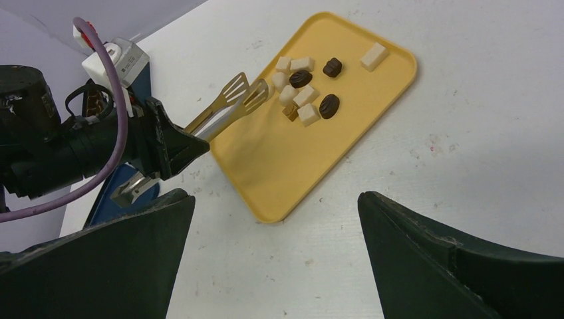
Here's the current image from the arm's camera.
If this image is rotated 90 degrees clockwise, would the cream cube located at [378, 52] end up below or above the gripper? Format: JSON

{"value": "below"}

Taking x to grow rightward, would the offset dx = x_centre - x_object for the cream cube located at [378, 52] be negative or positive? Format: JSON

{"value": "negative"}

